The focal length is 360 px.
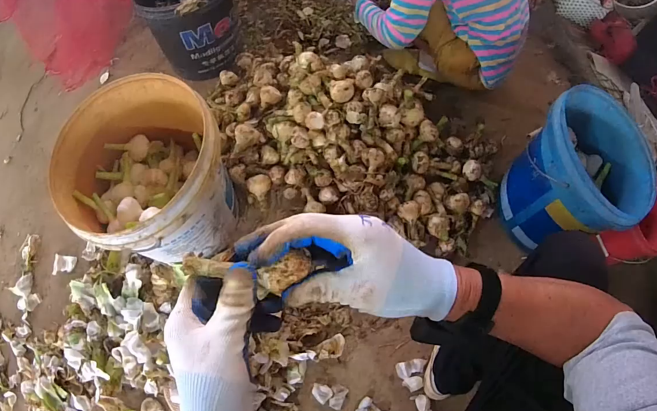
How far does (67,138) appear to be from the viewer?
530 mm

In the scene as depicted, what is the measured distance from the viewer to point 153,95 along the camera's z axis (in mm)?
614

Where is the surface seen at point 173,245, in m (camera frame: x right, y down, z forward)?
(-0.284, 0.073, 0.613)

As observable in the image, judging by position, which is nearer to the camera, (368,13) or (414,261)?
(414,261)

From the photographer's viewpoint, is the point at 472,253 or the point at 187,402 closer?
the point at 187,402

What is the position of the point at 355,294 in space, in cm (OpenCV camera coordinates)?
(2.2, 6.8, 26.8)

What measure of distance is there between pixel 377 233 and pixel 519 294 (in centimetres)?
14.9

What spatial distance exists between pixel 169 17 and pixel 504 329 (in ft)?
3.026

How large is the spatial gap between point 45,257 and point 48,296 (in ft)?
0.392

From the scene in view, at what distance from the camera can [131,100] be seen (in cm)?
62.2

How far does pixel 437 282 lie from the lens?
277mm

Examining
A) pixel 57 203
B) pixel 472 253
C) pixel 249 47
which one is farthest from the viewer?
pixel 249 47

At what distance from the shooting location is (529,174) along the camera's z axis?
2.647 ft

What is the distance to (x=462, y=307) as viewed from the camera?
27.9 cm

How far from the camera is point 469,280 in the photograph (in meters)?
0.284

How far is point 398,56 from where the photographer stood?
42.80 inches

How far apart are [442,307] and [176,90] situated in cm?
57.6

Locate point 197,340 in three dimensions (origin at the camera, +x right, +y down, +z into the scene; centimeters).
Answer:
(-9.6, 10.1, 24.1)

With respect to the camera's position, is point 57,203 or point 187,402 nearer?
point 187,402

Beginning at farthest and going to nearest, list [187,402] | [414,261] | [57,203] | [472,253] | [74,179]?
[472,253]
[74,179]
[57,203]
[414,261]
[187,402]

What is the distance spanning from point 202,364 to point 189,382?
18 millimetres

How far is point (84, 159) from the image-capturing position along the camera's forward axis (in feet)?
1.934

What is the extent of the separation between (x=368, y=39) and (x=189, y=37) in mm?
592
